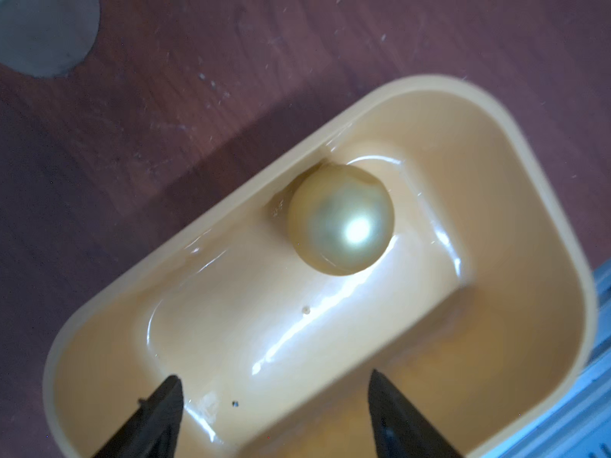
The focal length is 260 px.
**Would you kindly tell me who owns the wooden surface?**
Sorry, the photo can't show that.

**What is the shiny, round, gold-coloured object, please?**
It appears to be a shiny gold ball, perhaps a bauble.

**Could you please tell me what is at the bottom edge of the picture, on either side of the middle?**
Those are the two dark fingers of a gripper.

**Identify the one closer to the camera: point (406,52) or point (570,342).**
point (570,342)

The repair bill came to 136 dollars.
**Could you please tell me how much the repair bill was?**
136 dollars.

